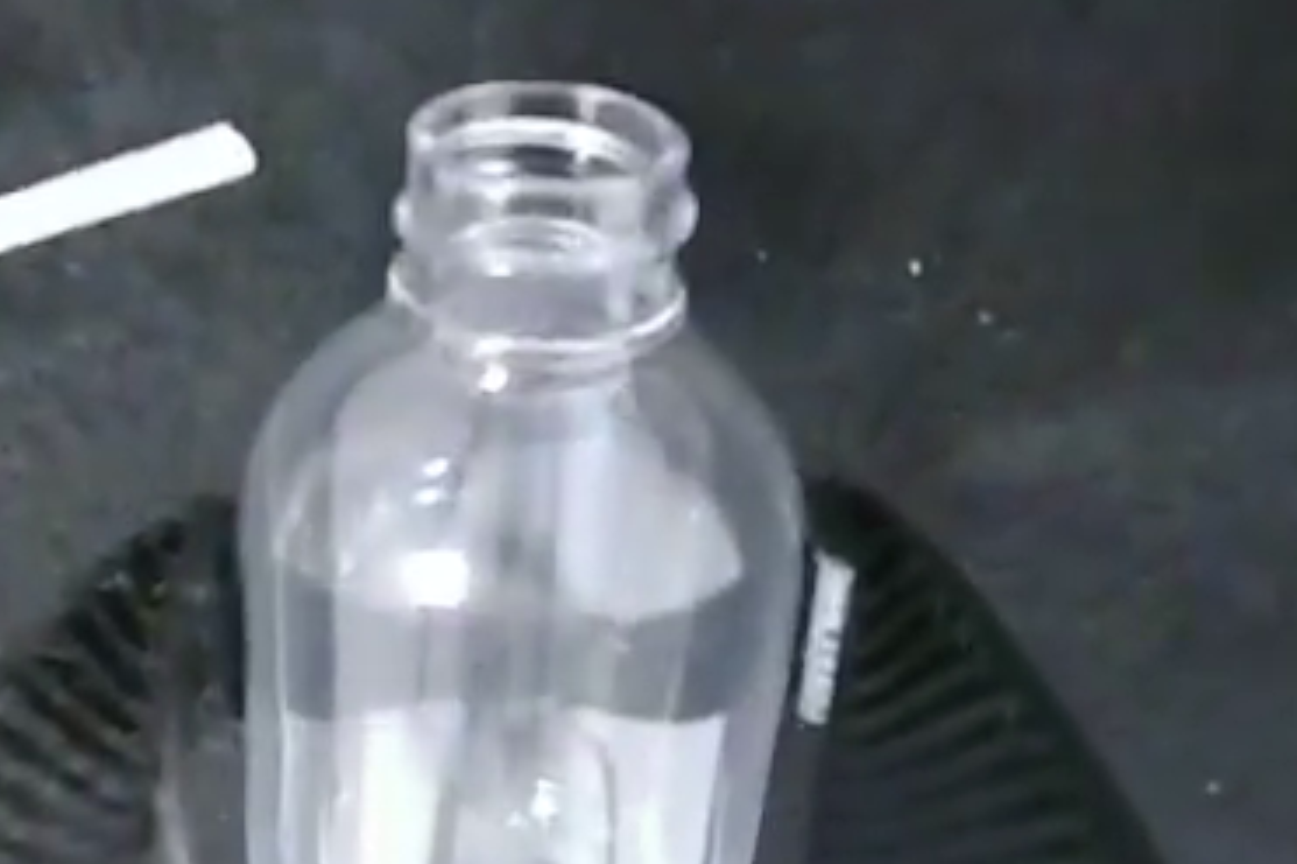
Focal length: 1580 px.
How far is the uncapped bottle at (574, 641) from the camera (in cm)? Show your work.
True span ≈ 4.2 cm
Edges: (242, 641), (798, 641)
Span in the image = 798 − 242 = 556 px
Distance = focal length × true span / span in the image = 1580 × 4.2 / 556 = 11.9 cm
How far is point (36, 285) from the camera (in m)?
0.134
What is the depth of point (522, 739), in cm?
11.4
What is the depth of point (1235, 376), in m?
0.132
